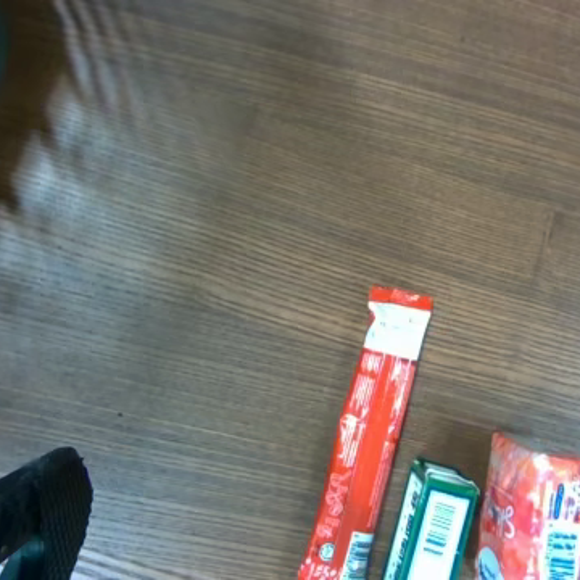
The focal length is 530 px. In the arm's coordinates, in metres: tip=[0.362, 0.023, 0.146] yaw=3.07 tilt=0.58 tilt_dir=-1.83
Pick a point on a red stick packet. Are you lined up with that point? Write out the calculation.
Red stick packet: at (401, 308)
Where the gripper would land: (308, 396)
Offset right in the image ~ 0.044 m
Offset up in the image ~ 0.042 m
Image right, in the arm's axes = (cos(yaw), sin(yaw)) = (cos(3.07), sin(3.07)) = (-0.997, 0.072)
Image up, in the arm's axes = (-sin(yaw), cos(yaw)) = (-0.072, -0.997)
Move = offset right * image right + offset up * image up = 0.044 * (-0.997, 0.072) + 0.042 * (-0.072, -0.997) = (-0.047, -0.039) m
Target = tip + move = (0.362, 0.023) + (-0.047, -0.039) = (0.315, -0.016) m
Length of the move = sqrt((-0.047)**2 + (-0.039)**2) = 0.061 m
Lined up (within 0.02 m)? 0.061 >= 0.02, so no
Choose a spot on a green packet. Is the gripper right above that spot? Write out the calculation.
Green packet: at (440, 497)
Where the gripper would land: (308, 396)
Offset right in the image ~ 0.056 m
Offset up in the image ~ -0.040 m
Image right, in the arm's axes = (cos(yaw), sin(yaw)) = (cos(3.07), sin(3.07)) = (-0.997, 0.072)
Image up, in the arm's axes = (-sin(yaw), cos(yaw)) = (-0.072, -0.997)
Move = offset right * image right + offset up * image up = 0.056 * (-0.997, 0.072) + (-0.040) * (-0.072, -0.997) = (-0.053, 0.044) m
Target = tip + move = (0.362, 0.023) + (-0.053, 0.044) = (0.309, 0.067) m
Length of the move = sqrt((-0.053)**2 + 0.044**2) = 0.069 m
Lined up (within 0.02 m)? 0.069 >= 0.02, so no
